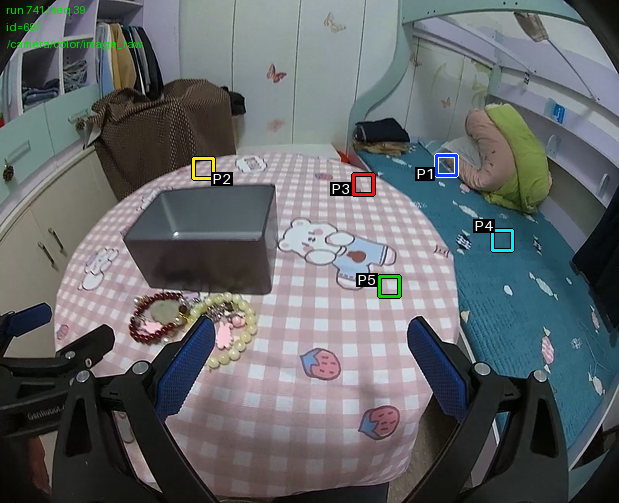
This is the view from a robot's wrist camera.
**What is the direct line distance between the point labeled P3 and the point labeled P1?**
127.4 centimetres

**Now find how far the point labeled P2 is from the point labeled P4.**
110.4 centimetres

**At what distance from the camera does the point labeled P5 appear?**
23.3 centimetres

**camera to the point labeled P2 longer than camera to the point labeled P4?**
No

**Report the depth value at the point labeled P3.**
39.5 centimetres

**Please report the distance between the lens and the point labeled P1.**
129.1 centimetres

